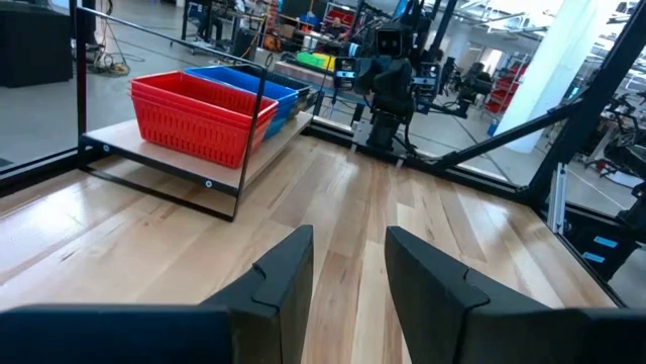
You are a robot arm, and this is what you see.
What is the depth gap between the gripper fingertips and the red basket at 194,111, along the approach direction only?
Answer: around 11.1 inches
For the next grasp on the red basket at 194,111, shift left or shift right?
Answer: left
